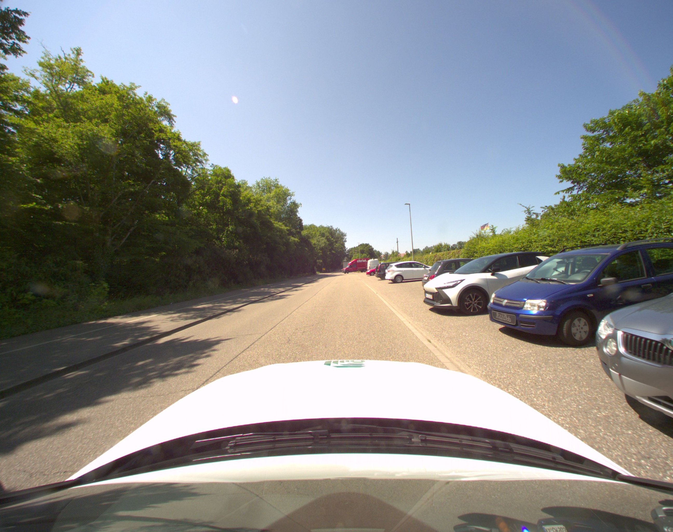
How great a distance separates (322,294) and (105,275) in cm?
1073

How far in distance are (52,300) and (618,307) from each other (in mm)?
13964

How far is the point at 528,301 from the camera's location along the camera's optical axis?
14.5 ft

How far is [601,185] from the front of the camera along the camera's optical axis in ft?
49.1

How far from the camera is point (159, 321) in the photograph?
27.5 ft

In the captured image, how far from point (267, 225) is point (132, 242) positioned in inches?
889

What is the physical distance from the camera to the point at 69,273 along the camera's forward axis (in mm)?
9771

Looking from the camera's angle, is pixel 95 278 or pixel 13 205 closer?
pixel 13 205

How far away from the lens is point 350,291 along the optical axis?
1495 centimetres

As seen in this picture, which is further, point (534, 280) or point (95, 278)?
point (95, 278)

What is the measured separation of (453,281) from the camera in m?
6.91

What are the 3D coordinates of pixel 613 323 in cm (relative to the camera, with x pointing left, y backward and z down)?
(-259, -239, 55)

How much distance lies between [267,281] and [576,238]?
2704cm

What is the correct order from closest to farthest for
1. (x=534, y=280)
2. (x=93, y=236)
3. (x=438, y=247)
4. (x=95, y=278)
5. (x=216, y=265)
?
(x=534, y=280), (x=95, y=278), (x=93, y=236), (x=216, y=265), (x=438, y=247)

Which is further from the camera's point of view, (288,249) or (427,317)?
(288,249)

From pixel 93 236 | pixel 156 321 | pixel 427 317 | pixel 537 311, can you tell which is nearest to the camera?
pixel 537 311

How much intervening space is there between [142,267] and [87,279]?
9.65 ft

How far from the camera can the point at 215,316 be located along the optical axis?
958 cm

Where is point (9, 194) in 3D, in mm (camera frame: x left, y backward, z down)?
(10424, -7903, -2157)

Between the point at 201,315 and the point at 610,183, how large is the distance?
75.9 feet

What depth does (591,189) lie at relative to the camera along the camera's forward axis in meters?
15.6

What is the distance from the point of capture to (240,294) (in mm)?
17370

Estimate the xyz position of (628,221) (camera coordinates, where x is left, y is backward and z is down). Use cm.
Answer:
(-842, -738, -123)
